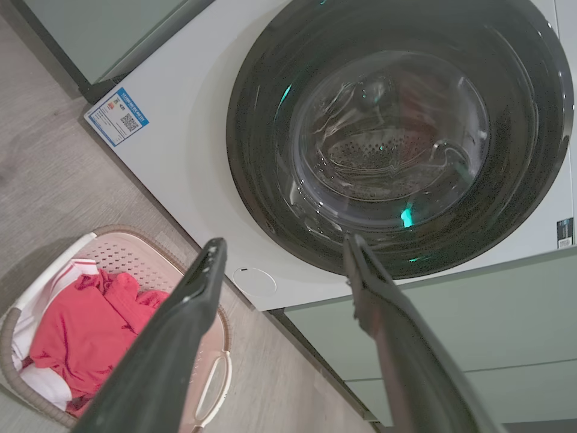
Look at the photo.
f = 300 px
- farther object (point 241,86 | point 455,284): point 455,284
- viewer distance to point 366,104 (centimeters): 44.1
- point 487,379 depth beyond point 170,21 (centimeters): 44.6
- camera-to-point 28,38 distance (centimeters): 51.7
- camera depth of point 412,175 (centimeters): 49.8
